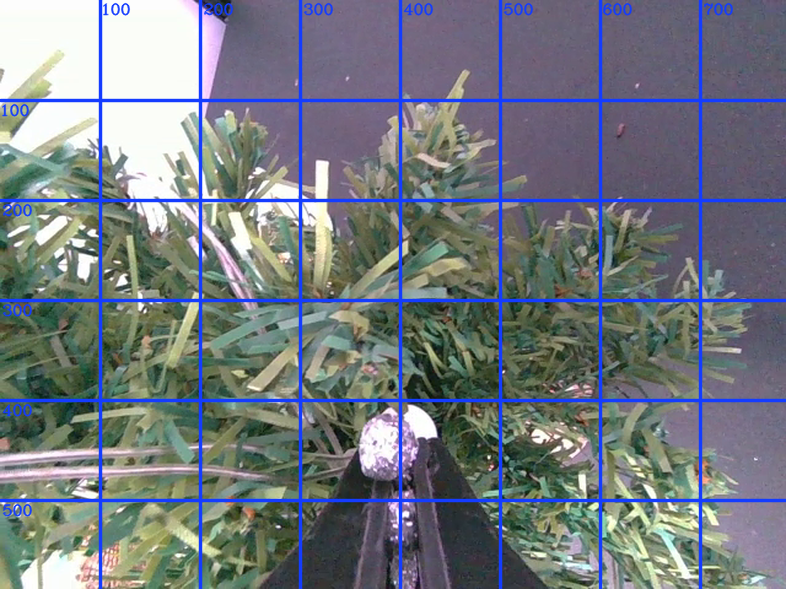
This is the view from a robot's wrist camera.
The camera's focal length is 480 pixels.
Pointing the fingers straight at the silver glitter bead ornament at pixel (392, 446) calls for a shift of 0.1 inches left and 0.8 inches up.
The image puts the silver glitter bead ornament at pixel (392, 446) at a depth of 2.8 inches.
